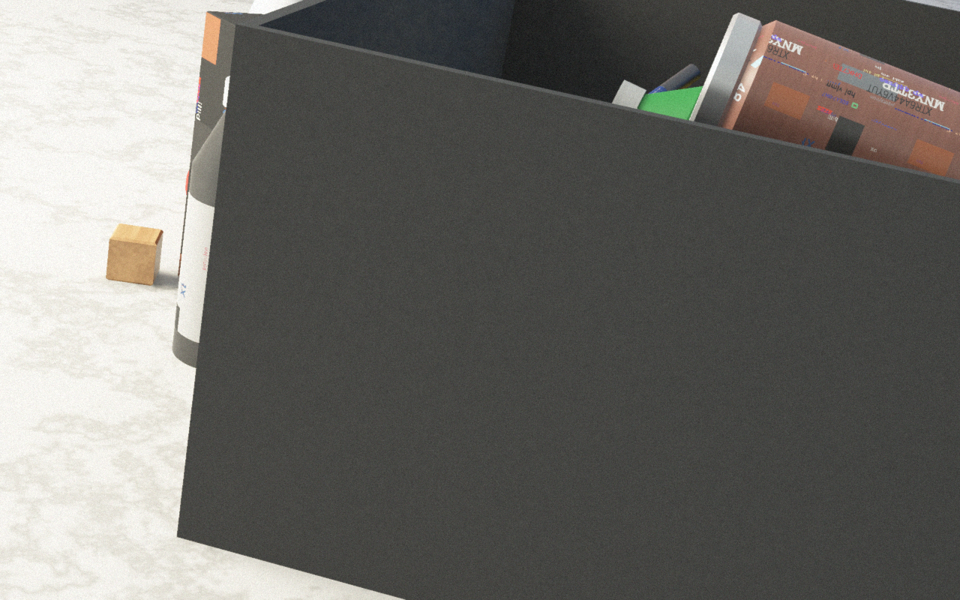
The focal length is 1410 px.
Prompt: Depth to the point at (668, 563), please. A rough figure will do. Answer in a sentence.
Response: The distance between the lens and the point at (668, 563) is 555 millimeters.

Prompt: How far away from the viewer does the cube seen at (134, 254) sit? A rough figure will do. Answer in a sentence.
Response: The cube seen at (134, 254) appears at a camera distance of 843 millimeters.

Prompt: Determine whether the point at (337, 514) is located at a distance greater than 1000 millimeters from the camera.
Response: no

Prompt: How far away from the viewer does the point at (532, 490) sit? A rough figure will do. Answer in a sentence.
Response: Looking through the camera, the point at (532, 490) is about 557 millimeters away.

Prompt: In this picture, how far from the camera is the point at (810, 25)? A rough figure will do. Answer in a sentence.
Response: The z-distance from the camera to the point at (810, 25) is 1053 millimeters.

